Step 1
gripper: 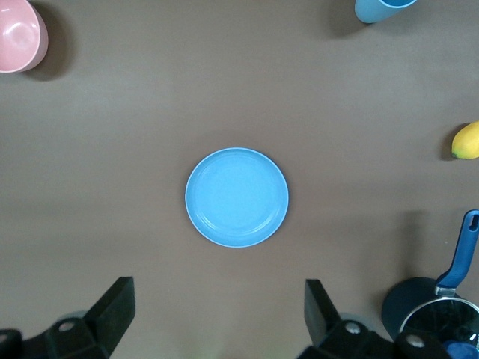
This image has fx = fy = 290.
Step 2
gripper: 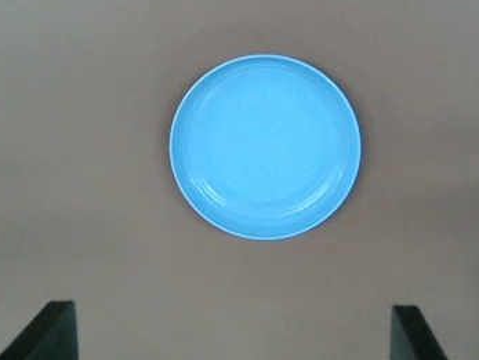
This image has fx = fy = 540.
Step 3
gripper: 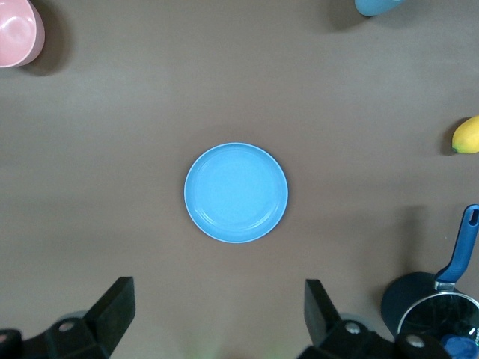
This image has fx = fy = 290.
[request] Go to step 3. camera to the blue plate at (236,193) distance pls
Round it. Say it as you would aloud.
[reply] fifty-seven centimetres
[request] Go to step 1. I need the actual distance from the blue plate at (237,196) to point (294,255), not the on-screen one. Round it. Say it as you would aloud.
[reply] seventeen centimetres
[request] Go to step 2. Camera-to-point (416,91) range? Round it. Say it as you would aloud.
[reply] fifty-five centimetres
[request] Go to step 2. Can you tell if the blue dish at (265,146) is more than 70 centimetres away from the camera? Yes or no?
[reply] no
